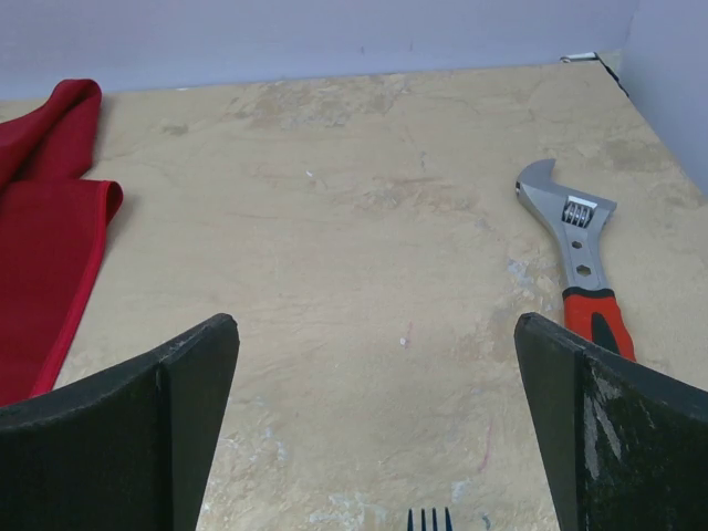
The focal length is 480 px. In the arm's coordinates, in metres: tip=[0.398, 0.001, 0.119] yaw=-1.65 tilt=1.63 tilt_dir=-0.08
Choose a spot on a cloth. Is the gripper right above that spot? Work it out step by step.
Cloth: pixel (4, 216)
Spot straight below the gripper: (387, 457)
Offset right in the picture ≈ -0.267 m
Offset up in the picture ≈ 0.162 m
Picture right, in the arm's axes = (cos(yaw), sin(yaw)) = (cos(-1.65), sin(-1.65)) = (-0.079, -0.997)
Picture up, in the arm's axes = (-sin(yaw), cos(yaw)) = (0.997, -0.079)
Move = offset right × picture right + offset up × picture up = -0.267 × (-0.079, -0.997) + 0.162 × (0.997, -0.079) = (0.183, 0.253) m
Goal = tip + move = (0.398, 0.001) + (0.183, 0.253) = (0.581, 0.254) m
Distance to move = √(0.183² + 0.253²) = 0.312 m
Lined up (within 0.02 m)? 0.312 ≥ 0.02, so no
